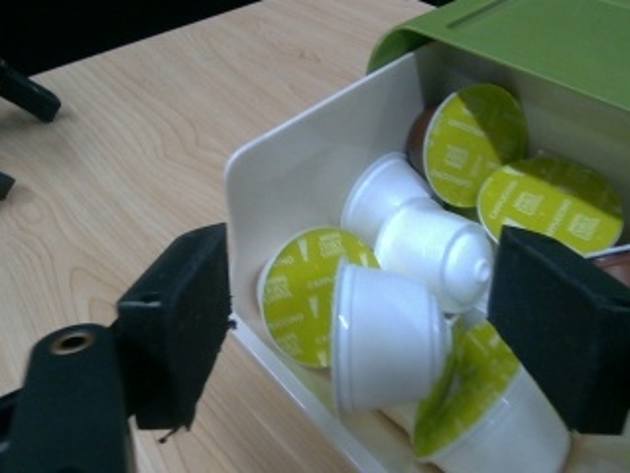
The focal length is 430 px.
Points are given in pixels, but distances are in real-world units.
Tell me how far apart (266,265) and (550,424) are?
10.7 cm

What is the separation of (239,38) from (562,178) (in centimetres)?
37.8

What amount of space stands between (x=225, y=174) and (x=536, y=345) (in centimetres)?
10.3

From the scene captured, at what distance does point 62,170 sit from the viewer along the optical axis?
307mm

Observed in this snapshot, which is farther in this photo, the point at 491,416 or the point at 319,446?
the point at 319,446

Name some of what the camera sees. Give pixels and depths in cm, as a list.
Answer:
- white capsule [388, 334]: 12.1 cm
- box wall [284, 186]: 16.5 cm

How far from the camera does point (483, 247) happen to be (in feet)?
0.55

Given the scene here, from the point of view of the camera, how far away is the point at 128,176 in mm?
301

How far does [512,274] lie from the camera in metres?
0.09

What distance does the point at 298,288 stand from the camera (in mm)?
155

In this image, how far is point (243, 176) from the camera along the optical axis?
14.8cm

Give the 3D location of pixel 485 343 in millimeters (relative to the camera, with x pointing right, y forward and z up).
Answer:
(67, 167, -42)

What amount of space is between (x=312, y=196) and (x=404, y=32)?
7.3 cm

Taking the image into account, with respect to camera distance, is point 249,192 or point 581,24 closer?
point 249,192

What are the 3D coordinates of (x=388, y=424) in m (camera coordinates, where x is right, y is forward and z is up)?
(0.026, 0.151, -0.067)

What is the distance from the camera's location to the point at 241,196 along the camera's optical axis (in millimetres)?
152

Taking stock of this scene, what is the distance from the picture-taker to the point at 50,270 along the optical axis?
24.6 cm
